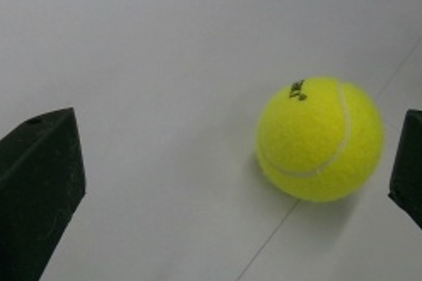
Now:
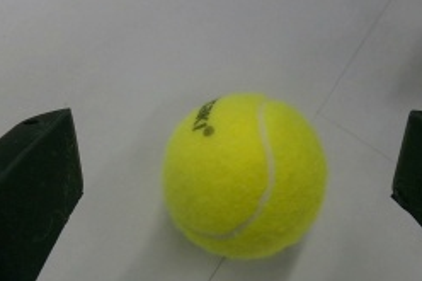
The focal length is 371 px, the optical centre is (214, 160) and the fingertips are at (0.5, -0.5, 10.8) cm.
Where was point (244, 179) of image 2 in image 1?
[329, 130]
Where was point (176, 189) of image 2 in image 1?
[274, 139]
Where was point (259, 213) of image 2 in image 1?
[337, 156]
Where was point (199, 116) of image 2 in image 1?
[293, 89]
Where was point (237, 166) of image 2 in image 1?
[324, 120]
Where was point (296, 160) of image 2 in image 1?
[366, 121]
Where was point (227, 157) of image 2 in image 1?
[317, 114]
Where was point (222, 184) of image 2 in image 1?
[312, 133]
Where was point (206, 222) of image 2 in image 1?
[297, 161]
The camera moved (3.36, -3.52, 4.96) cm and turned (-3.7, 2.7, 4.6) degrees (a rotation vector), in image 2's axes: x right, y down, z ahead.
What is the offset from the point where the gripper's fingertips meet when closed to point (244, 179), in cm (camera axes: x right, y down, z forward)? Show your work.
In image 1: (329, 130)
Lens distortion: small
With the camera's turn undone = (329, 130) rotated by (3.7, -2.7, -4.6) degrees = (307, 98)
Parallax in y = 98 - 179 = -81 px
Pixels from centre = 98 - 160 = -62 px
Depth = (focal length · move down - pixels from centre · move ahead) / parallax = (371 · (-3.52) - (-62) · 4.96) / (-81) = (-1305.92 - (-307.52)) / (-81) = -998.4 / (-81) = 12.3 cm
Right of the camera = (x - centre x) · depth / focal length = (244 - 214) · 12.3 / 371 = 1.0 cm
Down from the camera = (y - centre y) · depth / focal length = (179 - 160) · 12.3 / 371 = 0.6 cm
Offset = (right, down, depth) - fingertips = (1.0, 0.6, 12.3) - (0.5, -0.5, 10.8) = (0.5, 1.1, 1.5) cm
If I closed now, would that point be between the fingertips? maybe
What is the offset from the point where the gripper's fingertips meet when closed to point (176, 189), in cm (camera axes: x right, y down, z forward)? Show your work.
In image 1: (274, 139)
Lens distortion: small
With the camera's turn undone = (274, 139) rotated by (3.7, -2.7, -4.6) degrees = (254, 111)
Parallax in x = 254 - 176 = 78 px
Pixels from centre = 254 - 214 = 40 px
Depth = (focal length · move right - pixels from centre · move ahead) / parallax = (371 · 3.36 - 40 · 4.96) / 78 = (1246.56 - 198.4) / 78 = 1048.16 / 78 = 13.4 cm
Right of the camera = (x - centre x) · depth / focal length = (176 - 214) · 13.4 / 371 = -1.4 cm
Down from the camera = (y - centre y) · depth / focal length = (189 - 160) · 13.4 / 371 = 1.0 cm
Offset = (right, down, depth) - fingertips = (-1.4, 1.0, 13.4) - (0.5, -0.5, 10.8) = (-1.9, 1.5, 2.6) cm
If I closed now, would that point be between the fingertips? no
